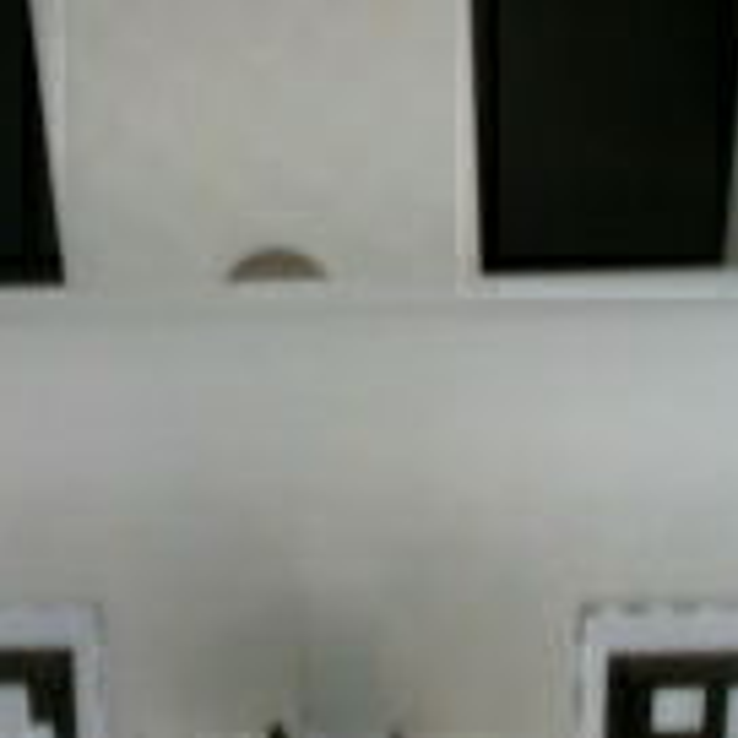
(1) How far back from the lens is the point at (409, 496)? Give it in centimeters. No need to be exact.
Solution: Approx. 7cm
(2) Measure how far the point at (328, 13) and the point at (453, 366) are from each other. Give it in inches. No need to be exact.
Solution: Approx. 2in
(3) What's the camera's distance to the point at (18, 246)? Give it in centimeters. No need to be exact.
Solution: Approx. 15cm
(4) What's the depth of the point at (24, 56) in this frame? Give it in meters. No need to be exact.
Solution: Approx. 0.14m
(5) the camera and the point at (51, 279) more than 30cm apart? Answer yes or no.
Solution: No
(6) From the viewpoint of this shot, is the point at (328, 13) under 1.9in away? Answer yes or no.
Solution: No
